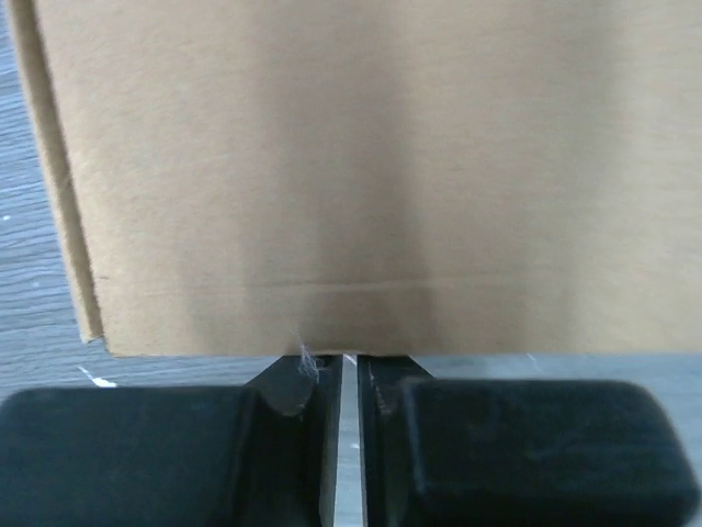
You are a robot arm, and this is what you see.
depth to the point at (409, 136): 11 centimetres
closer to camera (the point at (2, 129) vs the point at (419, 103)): the point at (419, 103)
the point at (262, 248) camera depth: 12 centimetres
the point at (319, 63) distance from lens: 11 centimetres
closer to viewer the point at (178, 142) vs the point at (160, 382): the point at (178, 142)
